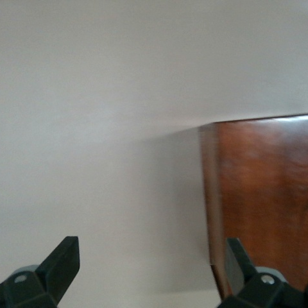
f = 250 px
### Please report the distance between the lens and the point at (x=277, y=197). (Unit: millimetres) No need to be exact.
Roughly 373 millimeters from the viewpoint.

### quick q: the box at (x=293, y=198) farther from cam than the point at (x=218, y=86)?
no

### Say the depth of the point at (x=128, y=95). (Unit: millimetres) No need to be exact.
588 millimeters from the camera.

